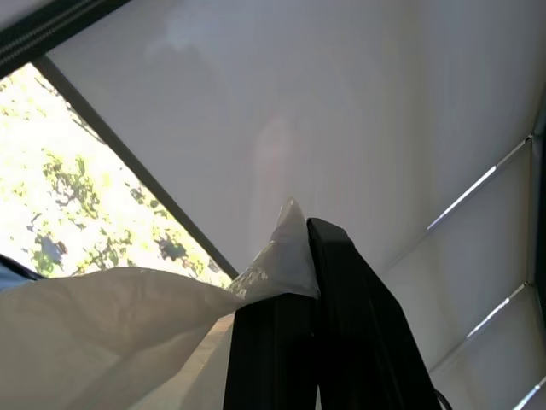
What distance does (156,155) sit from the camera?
64.4cm

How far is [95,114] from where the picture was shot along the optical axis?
0.60 m

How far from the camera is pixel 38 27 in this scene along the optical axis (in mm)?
479

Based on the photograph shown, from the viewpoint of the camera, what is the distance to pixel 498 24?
0.79 meters

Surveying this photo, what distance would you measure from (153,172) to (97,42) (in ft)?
0.78

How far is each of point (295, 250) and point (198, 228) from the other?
70.7 centimetres

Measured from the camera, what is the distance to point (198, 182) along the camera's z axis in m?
0.70

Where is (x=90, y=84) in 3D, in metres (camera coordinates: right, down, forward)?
(-0.301, -0.200, 0.551)

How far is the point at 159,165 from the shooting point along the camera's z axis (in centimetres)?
65.4

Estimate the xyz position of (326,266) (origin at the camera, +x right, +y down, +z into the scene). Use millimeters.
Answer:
(11, 13, 71)

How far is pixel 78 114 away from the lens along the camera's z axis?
0.61m

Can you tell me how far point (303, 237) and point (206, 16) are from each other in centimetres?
58.5

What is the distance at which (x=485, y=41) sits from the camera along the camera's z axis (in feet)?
2.63

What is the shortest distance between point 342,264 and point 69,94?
66.0 centimetres

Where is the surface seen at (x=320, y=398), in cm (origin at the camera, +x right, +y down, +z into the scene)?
(0.9, 3.5, 6.1)

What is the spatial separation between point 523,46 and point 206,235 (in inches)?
35.70

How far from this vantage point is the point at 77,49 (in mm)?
517
